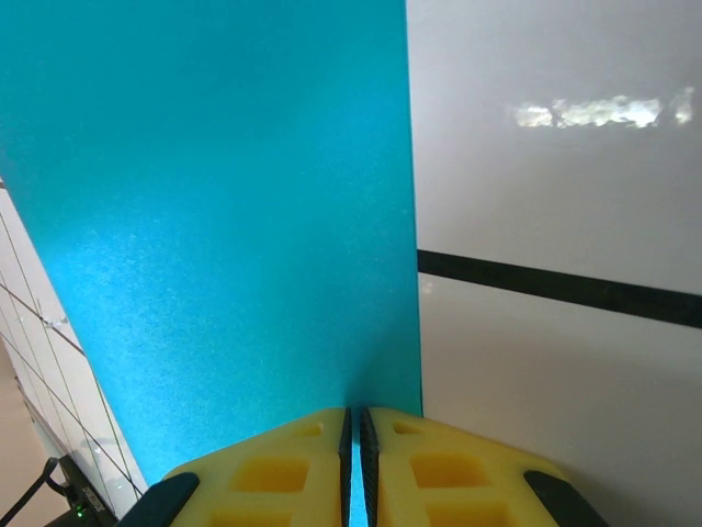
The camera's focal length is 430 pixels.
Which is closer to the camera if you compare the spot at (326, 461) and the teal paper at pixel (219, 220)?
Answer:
The spot at (326, 461)
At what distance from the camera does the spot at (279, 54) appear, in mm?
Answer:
68 mm
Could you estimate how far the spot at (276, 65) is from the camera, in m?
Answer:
0.069 m
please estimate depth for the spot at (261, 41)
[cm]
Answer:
6.9 cm
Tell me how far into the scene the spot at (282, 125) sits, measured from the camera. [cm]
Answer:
7.2 cm
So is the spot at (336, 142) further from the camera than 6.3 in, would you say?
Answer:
No
